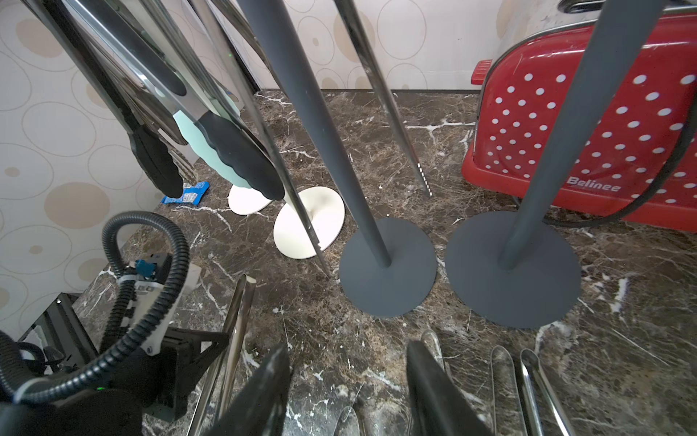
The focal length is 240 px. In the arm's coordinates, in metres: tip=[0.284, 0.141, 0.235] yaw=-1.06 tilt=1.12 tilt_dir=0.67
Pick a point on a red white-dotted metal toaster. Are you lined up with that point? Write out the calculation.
Red white-dotted metal toaster: at (624, 139)
Where the gripper would land if lowered straight down: (412, 388)
Offset right in the image ~ 0.224 m
Offset up in the image ~ 0.167 m
Image right, in the arm's axes = (cos(yaw), sin(yaw)) = (cos(-1.06), sin(-1.06)) = (0.489, -0.872)
Image up, in the arm's axes = (-sin(yaw), cos(yaw)) = (0.872, 0.489)
Move = offset right * image right + offset up * image up = 0.224 * (0.489, -0.872) + 0.167 * (0.872, 0.489) = (0.255, -0.114) m
Goal = tip + move = (0.284, 0.141) + (0.255, -0.114) = (0.539, 0.027) m
Length of the move = sqrt(0.255**2 + (-0.114)**2) = 0.279 m
Lined up (within 0.02 m)? 0.279 >= 0.02, so no
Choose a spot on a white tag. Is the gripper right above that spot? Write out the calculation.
White tag: at (146, 289)
Where the gripper would land if lowered straight down: (412, 388)
Offset right in the image ~ -0.233 m
Offset up in the image ~ 0.071 m
Image right, in the arm's axes = (cos(yaw), sin(yaw)) = (cos(-1.06), sin(-1.06)) = (0.489, -0.872)
Image up, in the arm's axes = (-sin(yaw), cos(yaw)) = (0.872, 0.489)
Move = offset right * image right + offset up * image up = -0.233 * (0.489, -0.872) + 0.071 * (0.872, 0.489) = (-0.052, 0.238) m
Goal = tip + move = (0.284, 0.141) + (-0.052, 0.238) = (0.232, 0.379) m
Length of the move = sqrt((-0.052)**2 + 0.238**2) = 0.244 m
Lined up (within 0.02 m)? 0.244 >= 0.02, so no
